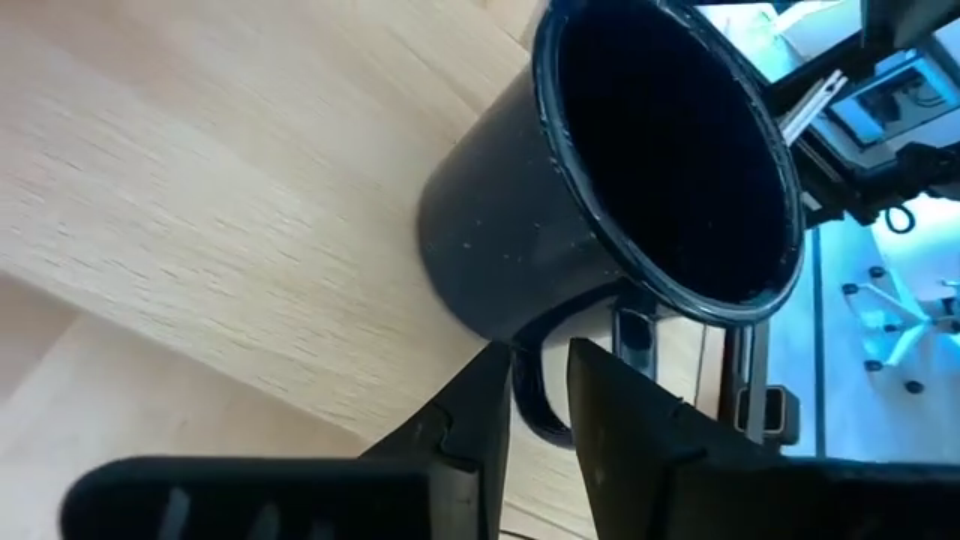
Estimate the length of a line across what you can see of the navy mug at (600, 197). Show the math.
Physical span: about 12.5 cm
Endpoints: (444, 300), (758, 95)
Span in pixels = sqrt((758 - 444)^2 + (300 - 95)^2) = 375 px
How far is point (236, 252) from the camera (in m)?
0.149
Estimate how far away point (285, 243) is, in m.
0.158
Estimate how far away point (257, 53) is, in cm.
17.0
